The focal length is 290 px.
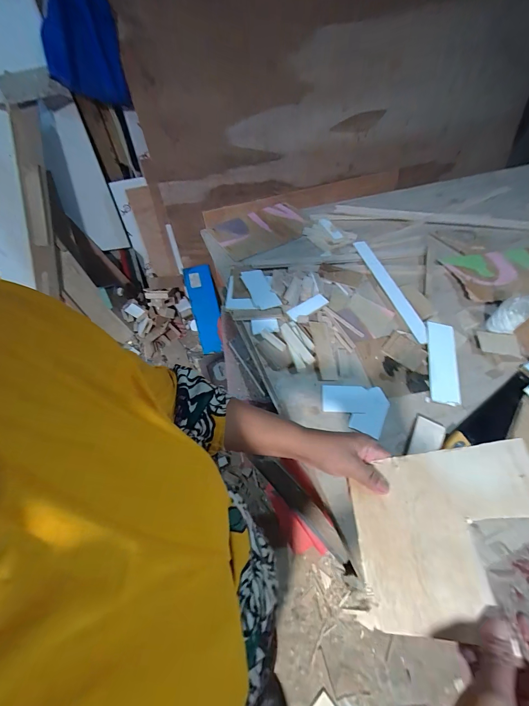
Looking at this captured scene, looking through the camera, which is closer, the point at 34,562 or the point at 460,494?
the point at 34,562

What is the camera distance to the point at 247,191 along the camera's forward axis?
136.9 centimetres

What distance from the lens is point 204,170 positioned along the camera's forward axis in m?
1.214

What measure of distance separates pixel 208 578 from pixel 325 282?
2.555ft

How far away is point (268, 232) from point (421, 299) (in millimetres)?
571

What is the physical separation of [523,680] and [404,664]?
941 millimetres

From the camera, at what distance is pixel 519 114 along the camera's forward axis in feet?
5.257

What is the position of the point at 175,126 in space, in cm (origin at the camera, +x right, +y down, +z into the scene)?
(-34.2, -87.5, 112.3)

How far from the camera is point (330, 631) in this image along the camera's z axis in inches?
37.16

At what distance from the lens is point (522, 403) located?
64.0 cm

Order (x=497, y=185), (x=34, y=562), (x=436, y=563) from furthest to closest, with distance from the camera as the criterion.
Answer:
(x=497, y=185) → (x=436, y=563) → (x=34, y=562)

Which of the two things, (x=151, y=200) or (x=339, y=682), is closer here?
(x=339, y=682)

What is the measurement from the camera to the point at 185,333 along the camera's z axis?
165.6cm

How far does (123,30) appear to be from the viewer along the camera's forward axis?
90.6 cm

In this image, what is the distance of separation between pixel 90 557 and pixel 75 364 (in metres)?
0.125

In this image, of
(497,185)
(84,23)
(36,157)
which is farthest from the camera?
(497,185)

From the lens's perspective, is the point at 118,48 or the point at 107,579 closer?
the point at 107,579

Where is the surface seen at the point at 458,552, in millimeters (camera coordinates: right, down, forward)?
(195, 201, 292)

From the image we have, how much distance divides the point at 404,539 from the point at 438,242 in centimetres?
97.1

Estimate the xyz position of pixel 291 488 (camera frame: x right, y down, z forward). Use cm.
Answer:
(6.4, 32.2, 68.9)

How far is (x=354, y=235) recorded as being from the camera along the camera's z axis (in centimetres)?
98.9

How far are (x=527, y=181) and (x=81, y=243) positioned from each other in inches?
77.70

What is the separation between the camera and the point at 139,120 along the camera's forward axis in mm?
1100
